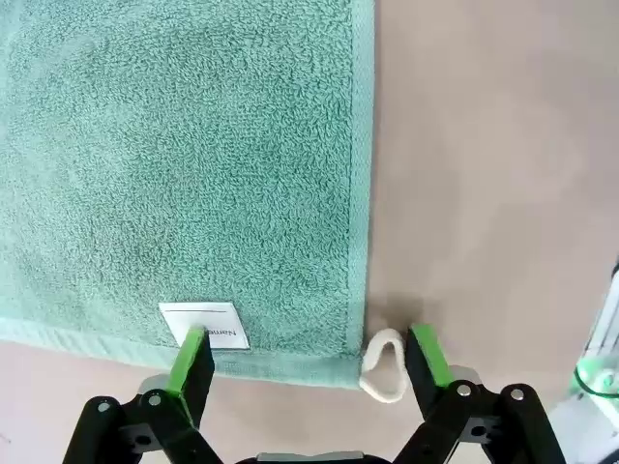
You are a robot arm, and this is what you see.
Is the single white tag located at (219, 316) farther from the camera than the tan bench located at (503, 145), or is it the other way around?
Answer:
The single white tag.
